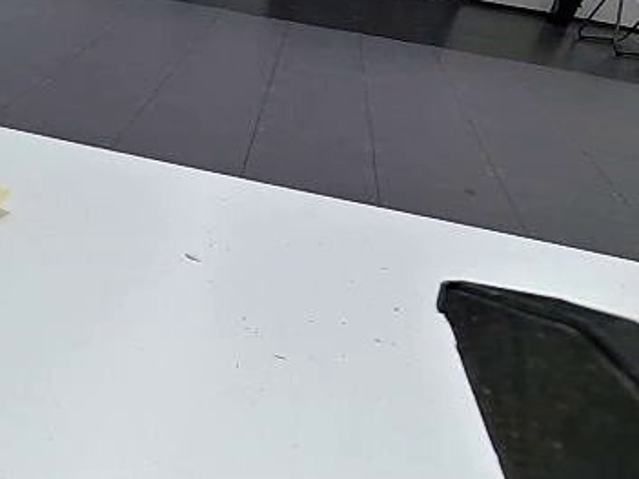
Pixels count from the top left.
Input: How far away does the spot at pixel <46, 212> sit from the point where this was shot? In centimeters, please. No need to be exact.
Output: 33
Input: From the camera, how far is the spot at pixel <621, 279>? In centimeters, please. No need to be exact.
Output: 43
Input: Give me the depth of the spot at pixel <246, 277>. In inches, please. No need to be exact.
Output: 13
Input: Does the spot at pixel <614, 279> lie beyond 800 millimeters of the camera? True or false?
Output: False
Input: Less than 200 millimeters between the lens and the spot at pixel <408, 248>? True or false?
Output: False
